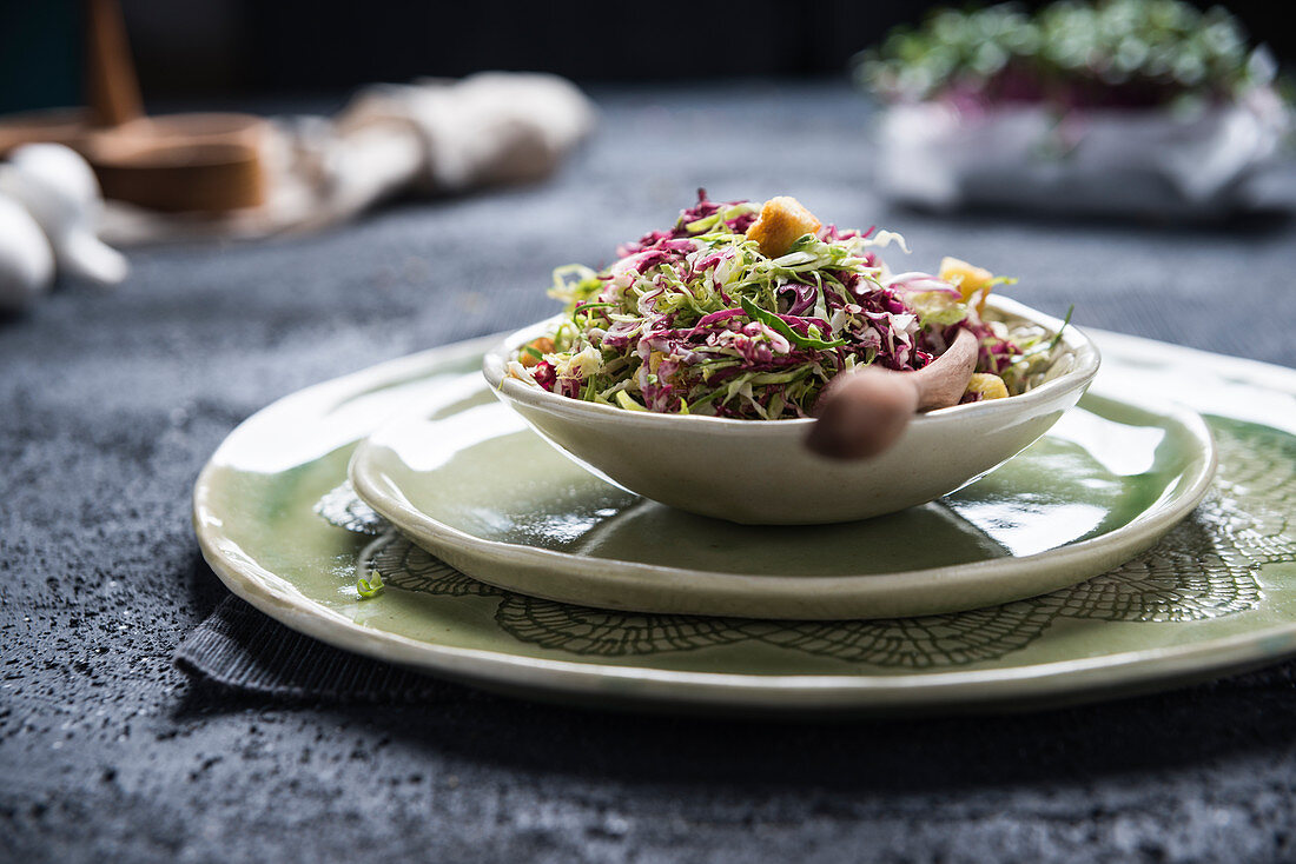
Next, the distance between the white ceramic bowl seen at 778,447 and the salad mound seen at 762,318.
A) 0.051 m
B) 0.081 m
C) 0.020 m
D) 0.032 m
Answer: A
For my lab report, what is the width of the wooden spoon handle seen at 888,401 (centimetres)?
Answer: 1.5 cm.
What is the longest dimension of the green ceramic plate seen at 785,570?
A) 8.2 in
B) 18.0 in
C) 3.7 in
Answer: A
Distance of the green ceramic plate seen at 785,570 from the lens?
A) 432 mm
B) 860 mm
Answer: A
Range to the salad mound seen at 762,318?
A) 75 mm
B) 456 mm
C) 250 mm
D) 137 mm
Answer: B
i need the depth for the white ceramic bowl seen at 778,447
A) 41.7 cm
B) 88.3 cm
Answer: A
